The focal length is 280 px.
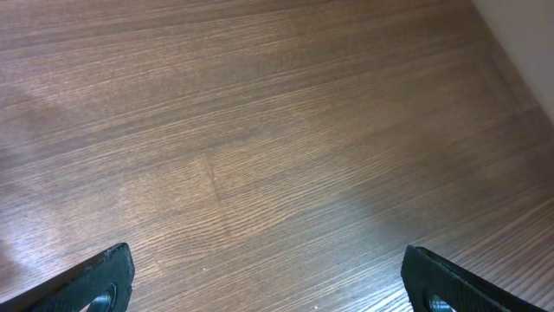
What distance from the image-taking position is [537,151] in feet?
1.312

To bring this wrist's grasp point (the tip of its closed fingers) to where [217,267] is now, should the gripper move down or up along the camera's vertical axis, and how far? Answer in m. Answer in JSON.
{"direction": "down", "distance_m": 0.078}

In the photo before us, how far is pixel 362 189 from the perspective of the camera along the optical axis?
33.4cm

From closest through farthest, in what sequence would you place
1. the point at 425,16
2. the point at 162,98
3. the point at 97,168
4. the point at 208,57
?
the point at 97,168 < the point at 162,98 < the point at 208,57 < the point at 425,16

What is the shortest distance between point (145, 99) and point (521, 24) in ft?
1.808

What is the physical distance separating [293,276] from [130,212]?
0.179 m

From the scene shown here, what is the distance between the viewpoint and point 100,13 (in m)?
0.334

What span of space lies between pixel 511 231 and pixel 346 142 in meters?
0.243

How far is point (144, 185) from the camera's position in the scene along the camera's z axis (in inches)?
11.44

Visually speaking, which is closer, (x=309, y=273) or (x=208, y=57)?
(x=309, y=273)

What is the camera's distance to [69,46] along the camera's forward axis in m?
0.316

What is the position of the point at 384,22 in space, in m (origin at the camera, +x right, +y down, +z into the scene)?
(0.164, -0.196, 0.414)

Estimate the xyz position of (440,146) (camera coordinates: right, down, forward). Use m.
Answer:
(0.221, -0.011, 0.371)

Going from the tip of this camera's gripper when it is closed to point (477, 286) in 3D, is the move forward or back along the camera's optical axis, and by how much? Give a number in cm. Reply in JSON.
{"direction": "back", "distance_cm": 3.0}

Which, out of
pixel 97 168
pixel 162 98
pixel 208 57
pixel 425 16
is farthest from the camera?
pixel 425 16

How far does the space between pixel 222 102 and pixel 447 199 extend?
30.3 centimetres

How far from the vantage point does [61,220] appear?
0.268 meters

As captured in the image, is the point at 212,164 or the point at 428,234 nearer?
the point at 212,164

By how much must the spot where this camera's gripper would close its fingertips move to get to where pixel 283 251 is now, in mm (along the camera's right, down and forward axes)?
(10, 68, 203)

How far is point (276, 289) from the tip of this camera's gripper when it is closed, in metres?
0.218

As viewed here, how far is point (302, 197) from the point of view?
0.318 meters

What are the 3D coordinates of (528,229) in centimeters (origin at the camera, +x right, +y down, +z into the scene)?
(33.1, 9.7, 36.2)

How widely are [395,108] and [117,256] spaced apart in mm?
370

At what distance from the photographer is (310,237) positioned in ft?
1.008

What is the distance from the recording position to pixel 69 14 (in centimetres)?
32.6

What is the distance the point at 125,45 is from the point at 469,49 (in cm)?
49.1

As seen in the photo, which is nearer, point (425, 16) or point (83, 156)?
point (83, 156)
